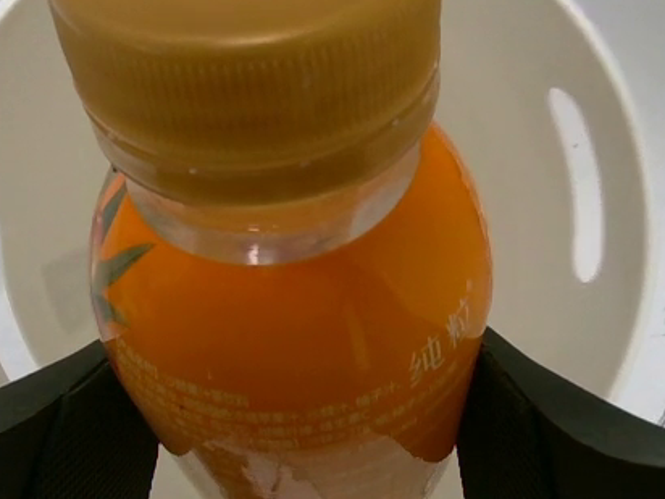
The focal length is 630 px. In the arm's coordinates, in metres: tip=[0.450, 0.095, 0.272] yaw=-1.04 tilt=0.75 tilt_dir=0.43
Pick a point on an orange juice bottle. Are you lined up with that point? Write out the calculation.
Orange juice bottle: pixel (292, 262)
Going straight down, the gripper lands at: (311, 317)
Offset right in the picture ≈ -0.006 m
Offset up in the picture ≈ 0.024 m
Picture right, in the arm's axes = (cos(yaw), sin(yaw)) = (cos(-1.04), sin(-1.04)) = (0.506, -0.862)
Picture up, in the arm's axes = (-sin(yaw), cos(yaw)) = (0.862, 0.506)
Move = offset right × picture right + offset up × picture up = -0.006 × (0.506, -0.862) + 0.024 × (0.862, 0.506) = (0.018, 0.017) m
New position = tip + move = (0.450, 0.095) + (0.018, 0.017) = (0.468, 0.112) m
Distance to move = √(0.018² + 0.017²) = 0.025 m
Lined up (within 0.02 m)? 0.025 ≥ 0.02, so no
